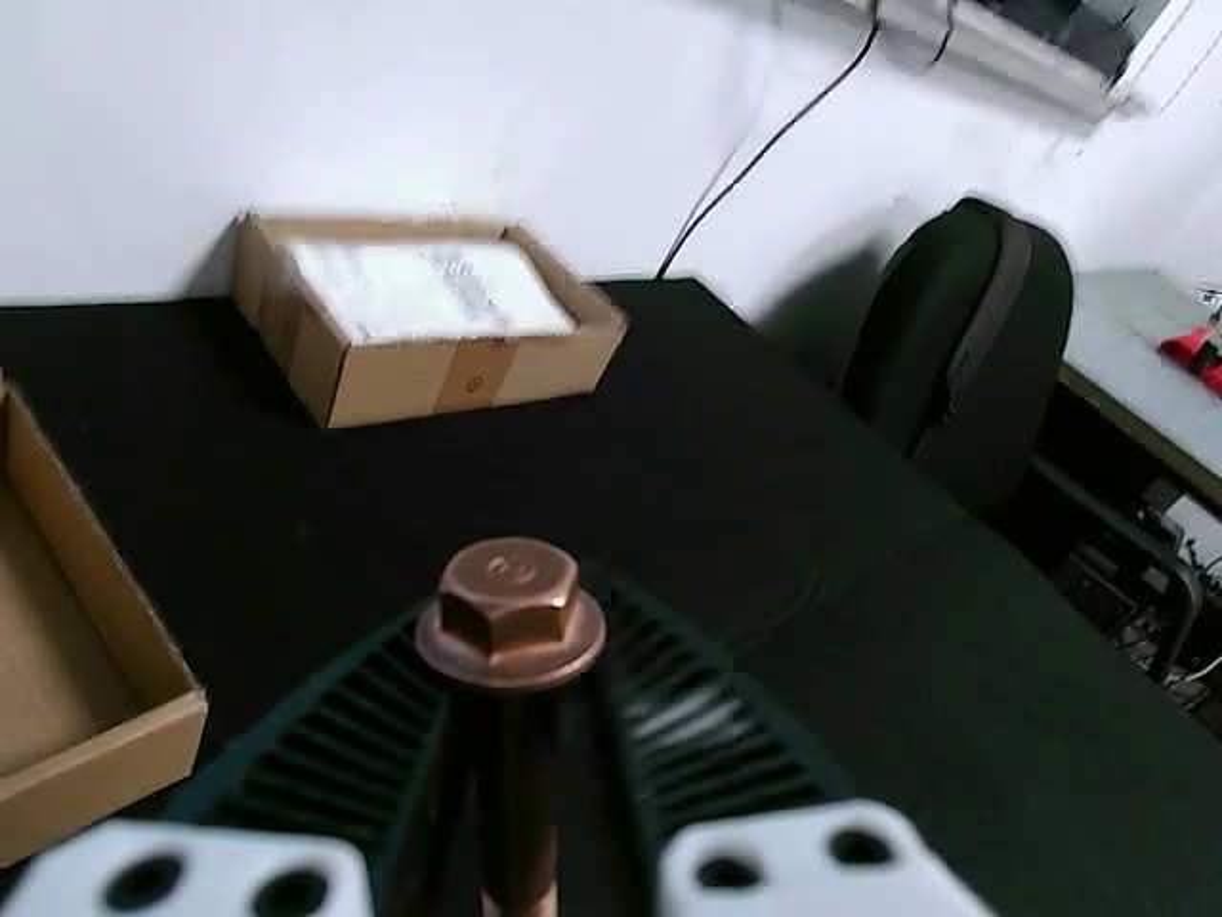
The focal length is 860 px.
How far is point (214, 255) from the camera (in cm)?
43.2
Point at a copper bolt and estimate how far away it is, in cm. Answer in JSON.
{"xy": [510, 629], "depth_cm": 10.0}
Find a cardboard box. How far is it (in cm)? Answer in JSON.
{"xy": [350, 383], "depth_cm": 39.4}
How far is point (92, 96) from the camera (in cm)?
34.9
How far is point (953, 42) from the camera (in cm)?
70.2
